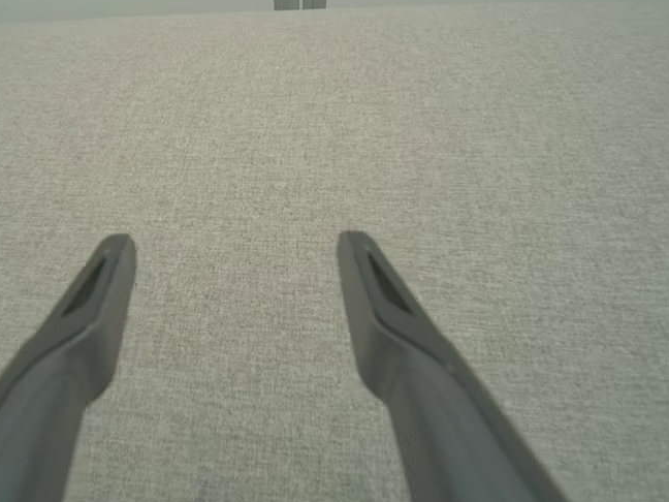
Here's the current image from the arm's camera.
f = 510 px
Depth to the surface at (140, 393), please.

0.181 metres

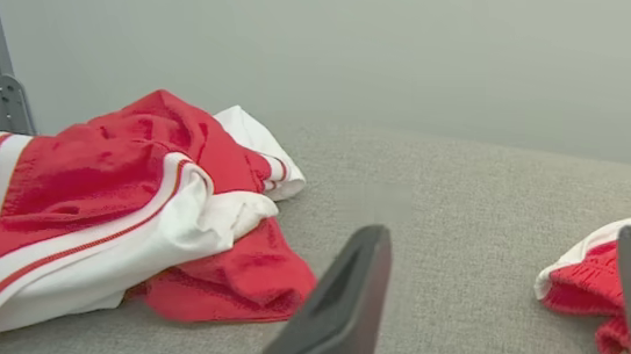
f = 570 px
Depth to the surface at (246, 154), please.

0.354 metres

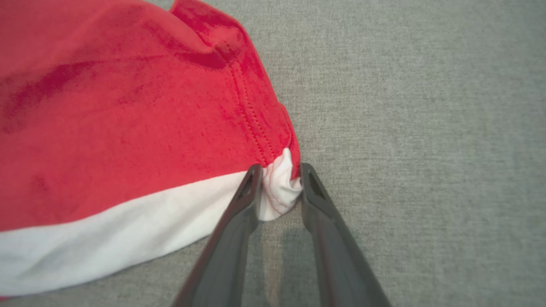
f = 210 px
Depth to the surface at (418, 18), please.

0.129 metres

